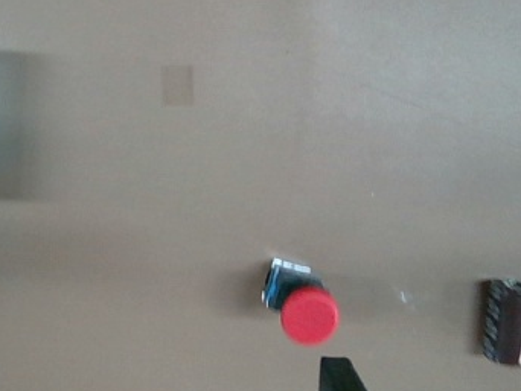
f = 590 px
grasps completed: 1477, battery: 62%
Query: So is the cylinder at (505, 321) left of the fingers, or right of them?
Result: The cylinder at (505, 321)? right.
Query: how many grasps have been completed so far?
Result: 1477 grasps have been completed so far.
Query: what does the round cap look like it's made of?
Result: probably plastic
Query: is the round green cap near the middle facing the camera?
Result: there's a round cap near the middle, but it's red, not green.
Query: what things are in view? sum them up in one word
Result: objects
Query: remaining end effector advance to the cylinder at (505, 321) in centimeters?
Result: Still 29.1 centimetres.
